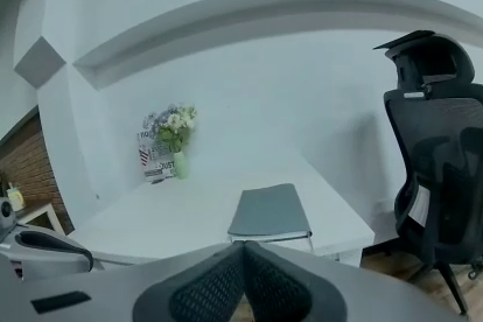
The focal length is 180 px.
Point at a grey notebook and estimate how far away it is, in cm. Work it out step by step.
Position in the image: (272, 212)
Edge pixels: (234, 216), (304, 210)
Apparent size = √((304 - 234)² + (216 - 210)²) = 70 px
Actual size ≈ 15.7 cm
Depth = focal length × actual size / apparent size = 180 × 15.7 / 70 = 40.4 cm
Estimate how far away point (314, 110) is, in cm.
78.1
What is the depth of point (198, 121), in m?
0.835
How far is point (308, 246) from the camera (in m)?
0.269
